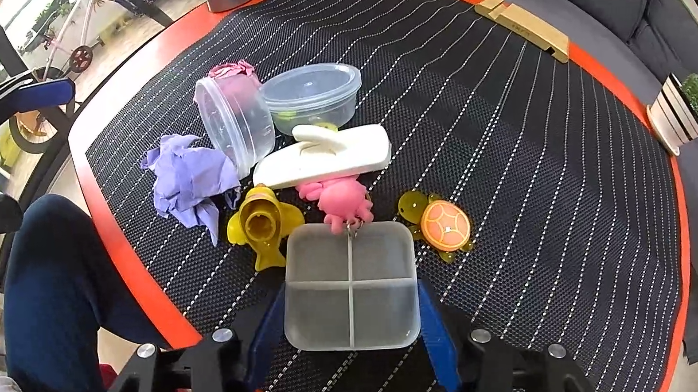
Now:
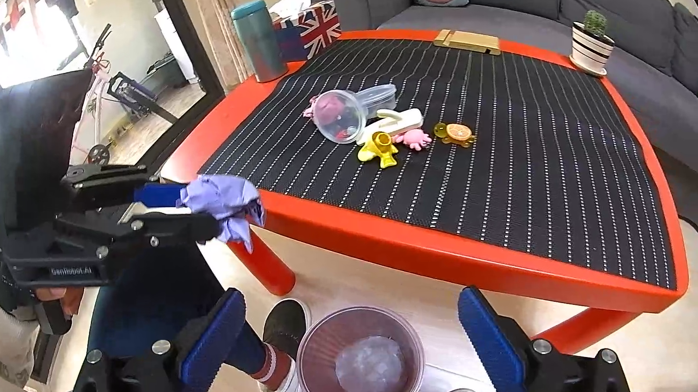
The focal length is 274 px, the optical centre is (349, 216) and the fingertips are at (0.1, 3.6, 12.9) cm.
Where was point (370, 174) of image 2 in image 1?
[240, 271]
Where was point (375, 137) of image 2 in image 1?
[245, 219]
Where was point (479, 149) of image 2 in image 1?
[470, 270]
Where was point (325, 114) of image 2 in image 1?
[208, 111]
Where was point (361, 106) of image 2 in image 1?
[268, 112]
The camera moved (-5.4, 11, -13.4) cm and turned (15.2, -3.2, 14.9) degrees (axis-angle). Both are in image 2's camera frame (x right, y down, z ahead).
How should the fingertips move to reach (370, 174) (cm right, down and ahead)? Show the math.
Same point in image 1: (240, 271)
Lens distortion: small
Without the rotation = (240, 271) rotated by (-15.2, 3.2, -14.9) degrees = (276, 378)
Parallax in y = 378 − 174 = 204 px
Pixels from centre = 378 − 216 = 162 px
Depth = (focal length × move down − pixels from centre × move ahead) / parallax = (274 × 11 − 162 × (-13.4)) / 204 = (3014 − (-2170.8)) / 204 = 5184.8 / 204 = 25.4 cm
Right of the camera = (x − centre x) × depth / focal length = (370 − 349) × 25.4 / 274 = 1.9 cm
Down from the camera = (y − centre y) × depth / focal length = (174 − 216) × 25.4 / 274 = -3.9 cm
Offset = (right, down, depth) − fingertips = (1.9, -3.9, 25.4) − (0.1, 3.6, 12.9) = (1.8, -7.5, 12.5) cm
Between the fingers? no
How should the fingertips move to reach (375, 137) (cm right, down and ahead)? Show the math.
Same point in image 1: (245, 219)
Lens distortion: small
Without the rotation = (245, 219) rotated by (-15.2, 3.2, -14.9) degrees = (271, 318)
Parallax in y = 318 − 137 = 181 px
Pixels from centre = 318 − 216 = 102 px
Depth = (focal length × move down − pixels from centre × move ahead) / parallax = (274 × 11 − 102 × (-13.4)) / 181 = (3014 − (-1366.8)) / 181 = 4380.8 / 181 = 24.2 cm
Right of the camera ≈ 2.4 cm
Down from the camera ≈ -7.2 cm
Offset = (right, down, depth) − fingertips = (2.4, -7.2, 24.2) − (0.1, 3.6, 12.9) = (2.3, -10.8, 11.3) cm
Between the fingers? no
